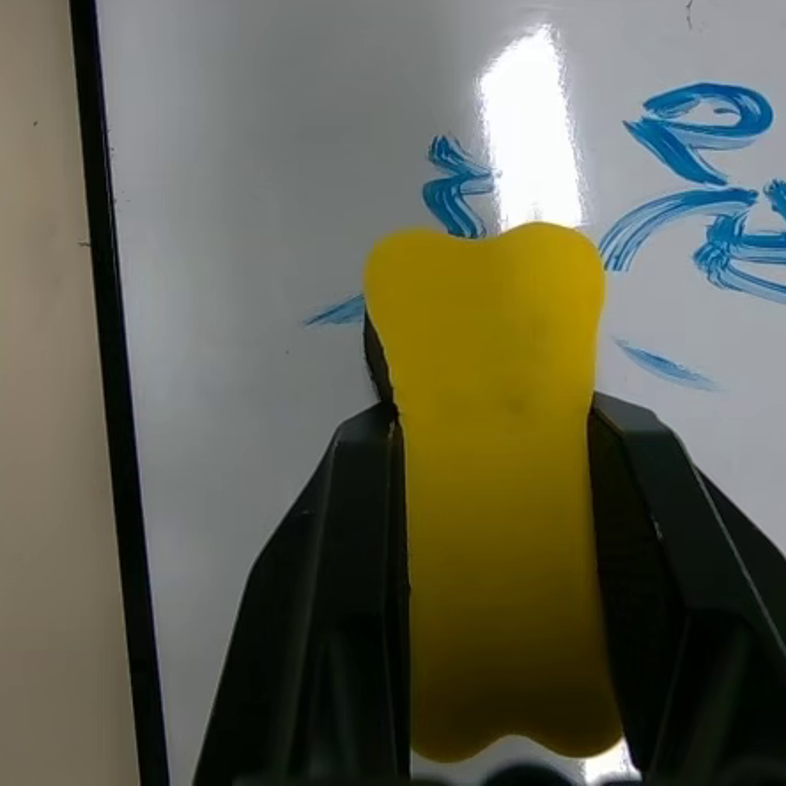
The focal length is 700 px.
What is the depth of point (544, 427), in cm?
8.6
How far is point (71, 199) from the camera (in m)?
0.120
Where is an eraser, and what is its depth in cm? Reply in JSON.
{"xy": [493, 470], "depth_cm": 8.5}
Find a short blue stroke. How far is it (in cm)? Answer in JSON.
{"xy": [664, 363], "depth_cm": 11.4}
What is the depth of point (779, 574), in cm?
6.6
